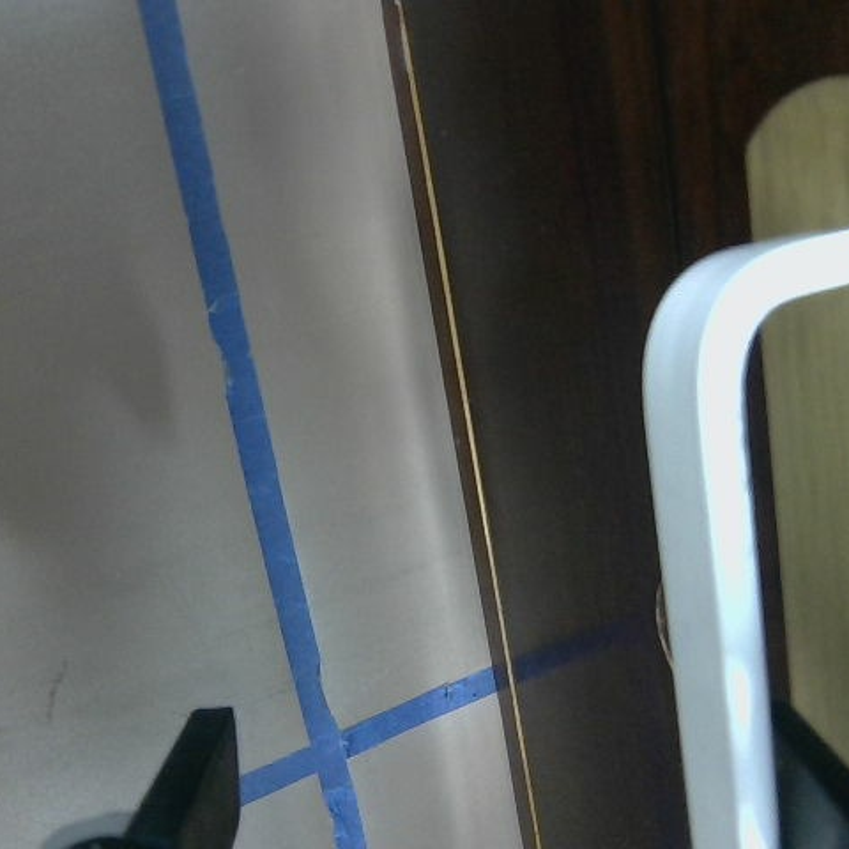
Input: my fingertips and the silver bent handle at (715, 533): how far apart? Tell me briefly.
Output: The distance separating the silver bent handle at (715, 533) from the fingertips is 68 millimetres.
